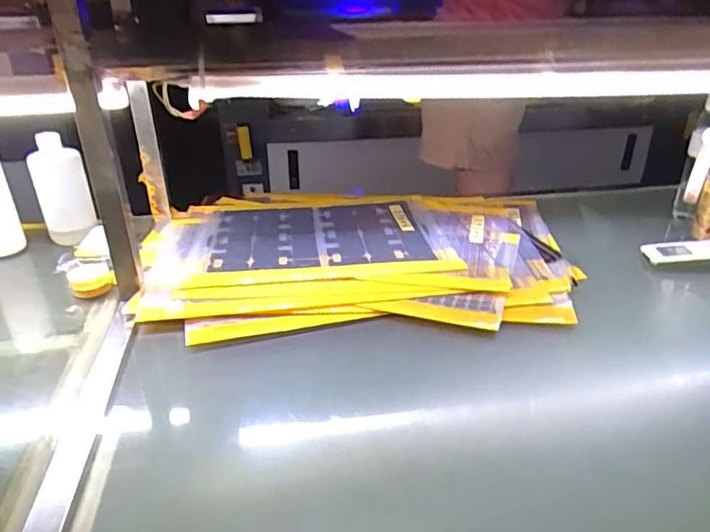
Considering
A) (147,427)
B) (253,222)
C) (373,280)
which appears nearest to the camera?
(373,280)

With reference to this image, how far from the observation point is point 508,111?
4.765ft

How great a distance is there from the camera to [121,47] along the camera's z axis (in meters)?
0.71

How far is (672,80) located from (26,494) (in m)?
1.12

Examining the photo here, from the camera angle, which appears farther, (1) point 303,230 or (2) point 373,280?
(1) point 303,230

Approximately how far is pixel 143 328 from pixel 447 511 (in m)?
0.62

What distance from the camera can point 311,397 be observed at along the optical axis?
32.94 inches

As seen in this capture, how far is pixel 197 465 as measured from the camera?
882 mm

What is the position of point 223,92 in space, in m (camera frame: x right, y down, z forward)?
(-0.149, -0.198, 0.628)

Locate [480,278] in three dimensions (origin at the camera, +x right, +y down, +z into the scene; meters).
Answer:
(0.171, 0.017, 0.754)

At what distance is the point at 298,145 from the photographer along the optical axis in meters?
1.74

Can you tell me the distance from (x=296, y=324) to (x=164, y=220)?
1.217ft

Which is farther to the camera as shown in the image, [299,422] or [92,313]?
[299,422]

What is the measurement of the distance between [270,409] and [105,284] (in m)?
0.30

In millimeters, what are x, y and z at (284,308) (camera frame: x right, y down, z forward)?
(-90, 54, 708)

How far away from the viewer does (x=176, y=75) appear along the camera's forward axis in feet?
1.85

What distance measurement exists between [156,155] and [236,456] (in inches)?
19.16

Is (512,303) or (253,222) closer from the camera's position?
(512,303)

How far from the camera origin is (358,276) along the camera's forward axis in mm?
768

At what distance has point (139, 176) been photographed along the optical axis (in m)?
0.86

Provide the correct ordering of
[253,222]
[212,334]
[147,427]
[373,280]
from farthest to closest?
[253,222] > [147,427] > [373,280] > [212,334]

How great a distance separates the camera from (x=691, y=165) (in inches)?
35.47

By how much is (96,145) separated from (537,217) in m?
0.70
